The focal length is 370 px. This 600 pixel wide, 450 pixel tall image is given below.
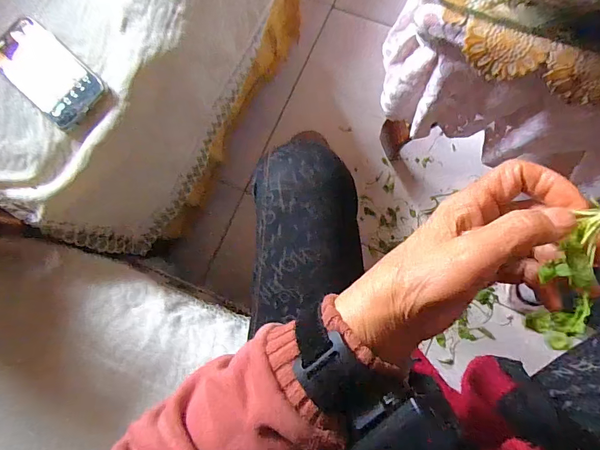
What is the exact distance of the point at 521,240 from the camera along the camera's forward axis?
17.9 centimetres

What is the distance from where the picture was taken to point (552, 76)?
35.7cm

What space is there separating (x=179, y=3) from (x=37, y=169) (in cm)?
28.4

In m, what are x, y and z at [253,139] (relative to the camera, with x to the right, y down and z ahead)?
(-0.102, -0.187, 0.815)

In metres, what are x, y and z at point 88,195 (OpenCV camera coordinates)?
(-0.283, -0.040, 0.503)

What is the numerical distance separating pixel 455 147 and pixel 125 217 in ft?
2.174

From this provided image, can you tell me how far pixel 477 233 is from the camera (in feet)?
0.610

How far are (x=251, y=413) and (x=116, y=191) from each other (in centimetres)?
42.0

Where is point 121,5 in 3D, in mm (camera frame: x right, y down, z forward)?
(-235, -289, 487)

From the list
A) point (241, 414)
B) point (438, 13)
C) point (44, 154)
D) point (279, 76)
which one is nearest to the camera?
point (241, 414)

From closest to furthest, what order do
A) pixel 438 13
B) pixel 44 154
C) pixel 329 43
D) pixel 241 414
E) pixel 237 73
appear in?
pixel 241 414, pixel 438 13, pixel 44 154, pixel 237 73, pixel 329 43

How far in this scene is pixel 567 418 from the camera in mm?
358

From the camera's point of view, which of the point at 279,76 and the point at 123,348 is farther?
the point at 279,76

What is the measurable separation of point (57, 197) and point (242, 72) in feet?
1.092

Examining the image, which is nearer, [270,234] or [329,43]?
[270,234]

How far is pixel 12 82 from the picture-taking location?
0.486 metres

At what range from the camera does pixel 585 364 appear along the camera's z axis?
0.392 meters

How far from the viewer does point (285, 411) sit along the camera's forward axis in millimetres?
206

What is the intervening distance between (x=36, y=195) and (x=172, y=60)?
0.799 ft

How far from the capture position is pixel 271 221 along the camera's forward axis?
390mm

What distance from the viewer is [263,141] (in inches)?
33.14

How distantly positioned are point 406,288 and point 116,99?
449 millimetres
